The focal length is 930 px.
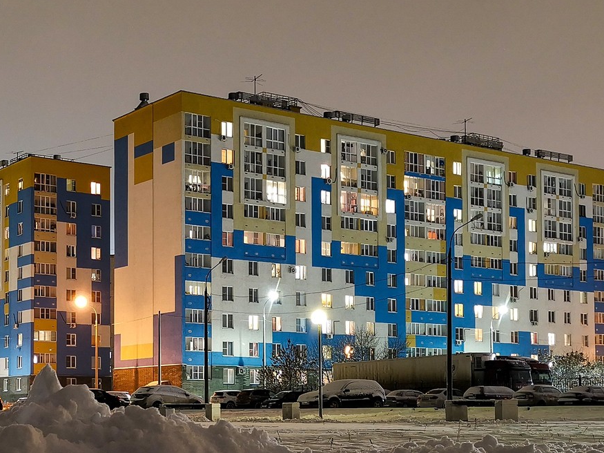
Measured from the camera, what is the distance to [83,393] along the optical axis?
11.6m

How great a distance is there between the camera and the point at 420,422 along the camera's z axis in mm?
32321

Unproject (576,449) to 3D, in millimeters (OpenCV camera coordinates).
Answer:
(4054, 3372, 14399)

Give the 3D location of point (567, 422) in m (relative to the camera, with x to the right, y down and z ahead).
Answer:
(8.41, 6.37, 30.92)

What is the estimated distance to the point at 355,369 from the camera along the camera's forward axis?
67.3 meters

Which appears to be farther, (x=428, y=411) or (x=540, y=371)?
(x=540, y=371)

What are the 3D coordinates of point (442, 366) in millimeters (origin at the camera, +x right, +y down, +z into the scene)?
(8738, 8985, 60304)

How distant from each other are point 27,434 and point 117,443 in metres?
1.04

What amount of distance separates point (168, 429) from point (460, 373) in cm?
5151

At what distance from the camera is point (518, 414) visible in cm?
3831

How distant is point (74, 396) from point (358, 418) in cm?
2825

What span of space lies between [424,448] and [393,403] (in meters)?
44.6

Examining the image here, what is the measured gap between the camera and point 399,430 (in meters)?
25.6

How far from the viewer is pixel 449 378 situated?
42.1m

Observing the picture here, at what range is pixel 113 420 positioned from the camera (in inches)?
423

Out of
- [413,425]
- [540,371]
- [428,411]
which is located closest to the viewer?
[413,425]

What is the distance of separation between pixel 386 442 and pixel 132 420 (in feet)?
31.4

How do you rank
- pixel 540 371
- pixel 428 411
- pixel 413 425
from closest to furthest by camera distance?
pixel 413 425 < pixel 428 411 < pixel 540 371

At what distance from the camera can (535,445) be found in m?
15.1

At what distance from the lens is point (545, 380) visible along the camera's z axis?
67.0 m

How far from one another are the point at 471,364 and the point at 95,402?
1972 inches
